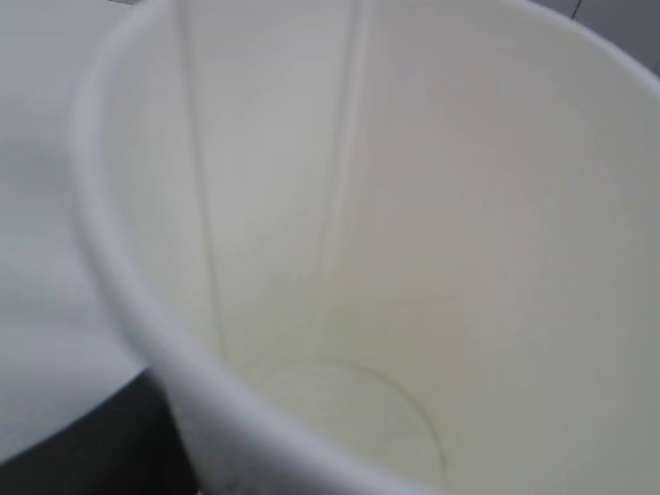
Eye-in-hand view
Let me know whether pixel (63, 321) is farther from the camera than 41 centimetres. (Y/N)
N
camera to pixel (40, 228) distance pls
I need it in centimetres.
26 centimetres
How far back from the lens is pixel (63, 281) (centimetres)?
23 centimetres
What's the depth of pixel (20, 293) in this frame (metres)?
0.23 metres
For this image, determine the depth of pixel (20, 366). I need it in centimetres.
20 centimetres
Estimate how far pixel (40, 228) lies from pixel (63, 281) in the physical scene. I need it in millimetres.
39 millimetres
